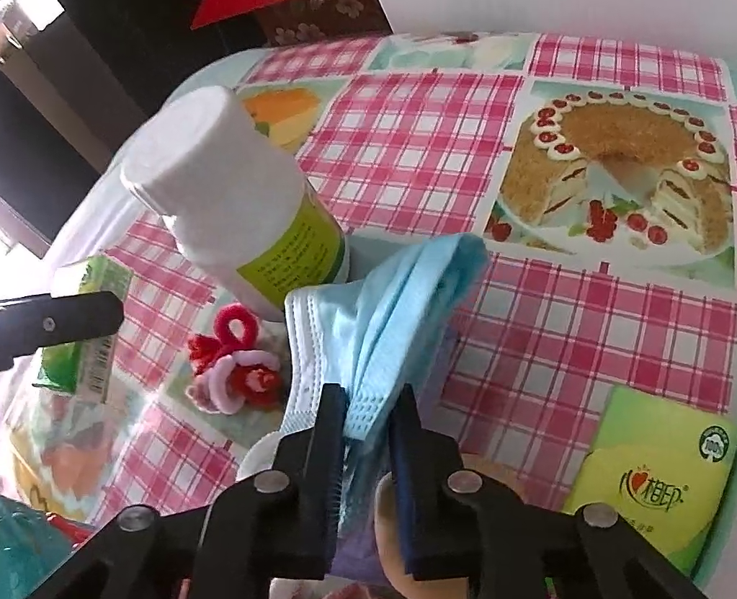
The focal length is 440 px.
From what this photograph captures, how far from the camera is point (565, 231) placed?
0.555ft

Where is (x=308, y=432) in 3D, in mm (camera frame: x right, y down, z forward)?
(-14, 32, 102)

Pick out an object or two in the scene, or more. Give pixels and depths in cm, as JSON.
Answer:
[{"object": "white bottle", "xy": [237, 202], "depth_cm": 13.9}, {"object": "checked tabletop", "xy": [606, 347], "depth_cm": 14.1}]

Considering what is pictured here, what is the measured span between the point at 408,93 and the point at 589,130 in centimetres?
11.3

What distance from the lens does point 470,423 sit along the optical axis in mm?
147

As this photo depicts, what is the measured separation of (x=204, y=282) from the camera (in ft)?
0.768

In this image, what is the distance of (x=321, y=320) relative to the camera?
0.142 meters

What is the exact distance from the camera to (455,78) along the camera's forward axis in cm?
24.1

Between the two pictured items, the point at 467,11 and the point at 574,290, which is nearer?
the point at 574,290

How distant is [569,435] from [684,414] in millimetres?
42

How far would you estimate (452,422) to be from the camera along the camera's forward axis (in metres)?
0.151

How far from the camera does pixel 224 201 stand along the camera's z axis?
0.136 metres

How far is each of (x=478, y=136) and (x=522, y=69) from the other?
62mm

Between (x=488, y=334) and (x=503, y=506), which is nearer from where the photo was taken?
(x=503, y=506)

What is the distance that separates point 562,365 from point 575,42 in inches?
8.15

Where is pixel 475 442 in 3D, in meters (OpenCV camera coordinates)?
(0.037, 0.049, 0.143)

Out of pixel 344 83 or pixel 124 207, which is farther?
pixel 124 207

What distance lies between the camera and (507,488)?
7.8 cm
